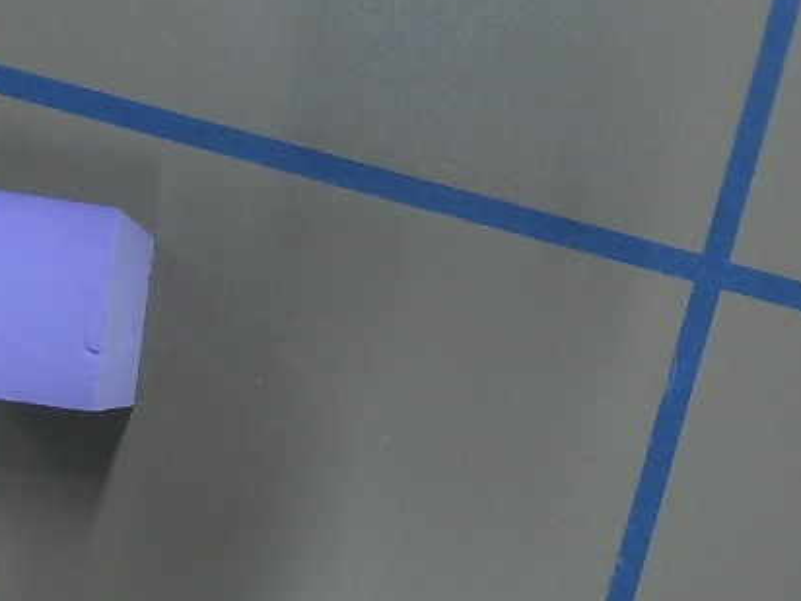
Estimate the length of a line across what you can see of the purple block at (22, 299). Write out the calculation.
Real span ≈ 6.0 cm
Edge pixels: (9, 400), (36, 198)
Span in the image = √((36 − 9)² + (400 − 198)²) = 204 px
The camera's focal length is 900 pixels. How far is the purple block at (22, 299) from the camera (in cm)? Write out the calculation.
Distance from the camera = focal length × real span ÷ span in the image = 900 × 6.0 ÷ 204 = 26.5 cm
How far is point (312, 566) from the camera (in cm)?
32.5
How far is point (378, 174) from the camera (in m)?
0.32
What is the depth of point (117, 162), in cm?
32.2
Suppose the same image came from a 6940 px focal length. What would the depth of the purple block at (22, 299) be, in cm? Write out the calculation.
Distance from the camera = focal length × real span ÷ span in the image = 6940 × 6.0 ÷ 204 = 204.1 cm
